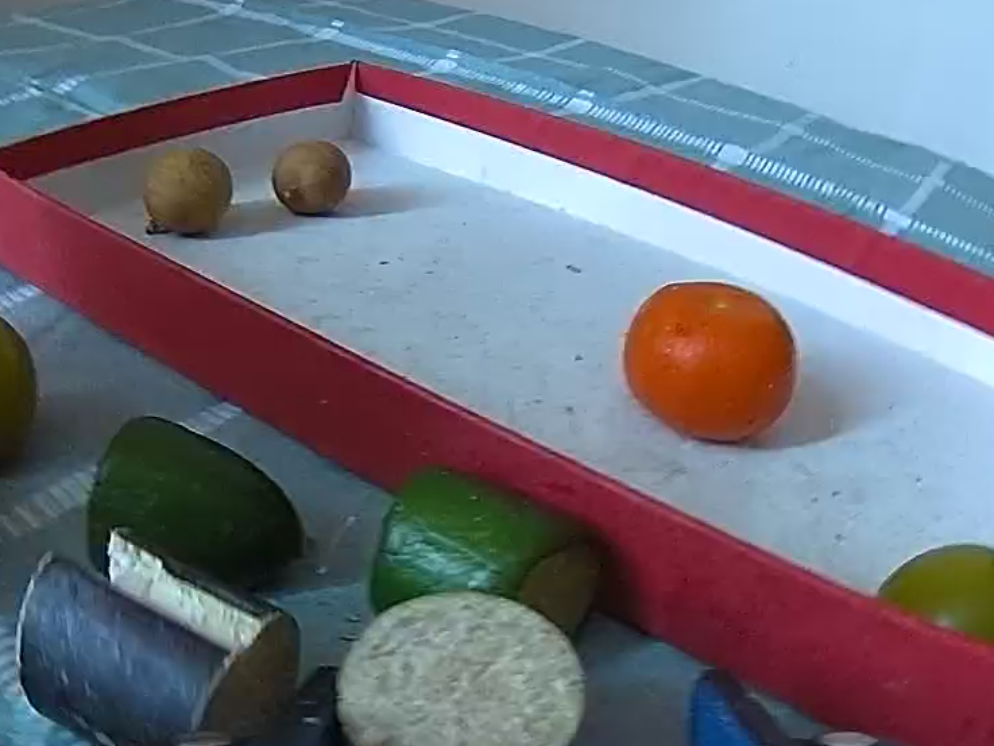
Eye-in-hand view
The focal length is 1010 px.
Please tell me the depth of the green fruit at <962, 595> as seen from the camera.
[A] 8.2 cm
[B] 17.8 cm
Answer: B
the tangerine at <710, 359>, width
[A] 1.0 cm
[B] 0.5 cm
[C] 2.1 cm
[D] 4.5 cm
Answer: D
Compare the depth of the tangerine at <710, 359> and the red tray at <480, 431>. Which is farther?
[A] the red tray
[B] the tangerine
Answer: B
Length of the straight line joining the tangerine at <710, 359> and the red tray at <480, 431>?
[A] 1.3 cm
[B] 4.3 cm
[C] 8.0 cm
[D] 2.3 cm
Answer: C
